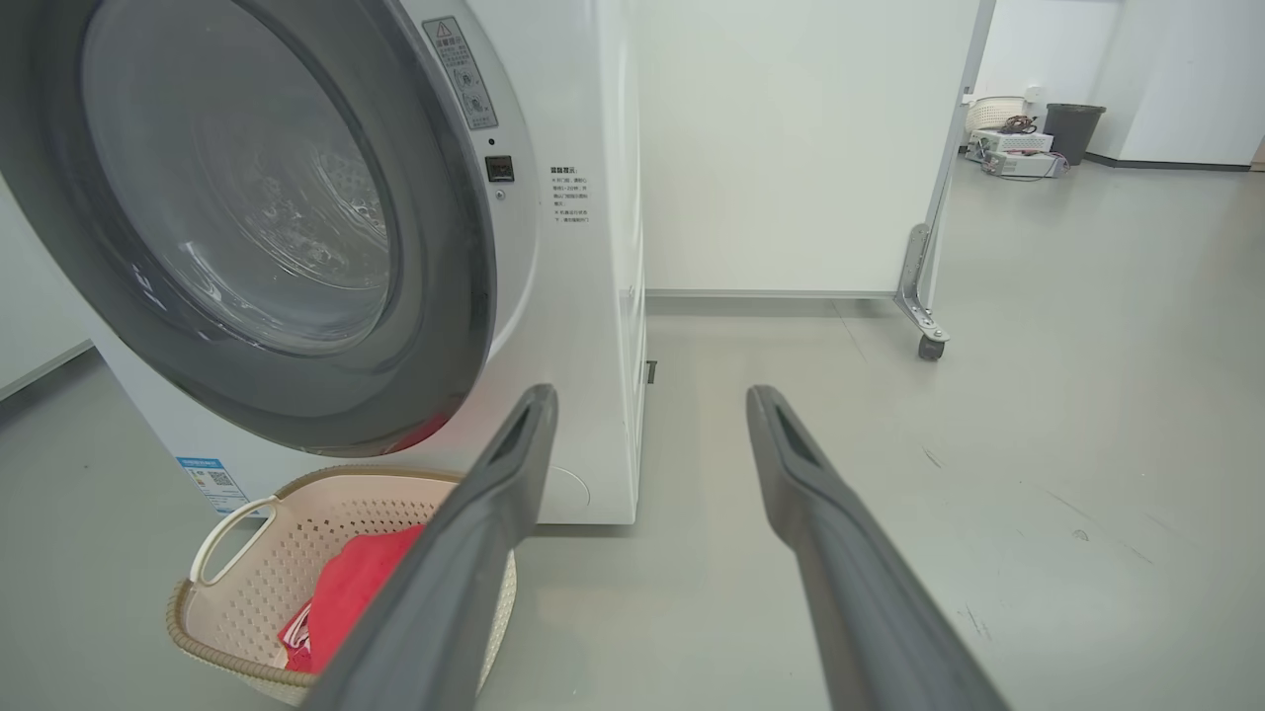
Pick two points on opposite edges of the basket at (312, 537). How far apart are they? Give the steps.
Physical size ≈ 22.0 cm
Edge pixels: (219, 668), (363, 466)
Size in the image = sqrt((363 - 219)^2 + (668 - 466)^2) = 248 px
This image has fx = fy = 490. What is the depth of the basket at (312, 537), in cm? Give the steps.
Distance from the camera = focal length * physical size / size in the image = 490 * 22.0 / 248 = 43.5 cm
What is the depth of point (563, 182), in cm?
37.5
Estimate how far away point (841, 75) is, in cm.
81.8
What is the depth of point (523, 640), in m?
0.508
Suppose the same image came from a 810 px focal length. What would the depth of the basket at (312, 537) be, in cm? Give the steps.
Distance from the camera = focal length * physical size / size in the image = 810 * 22.0 / 248 = 71.9 cm
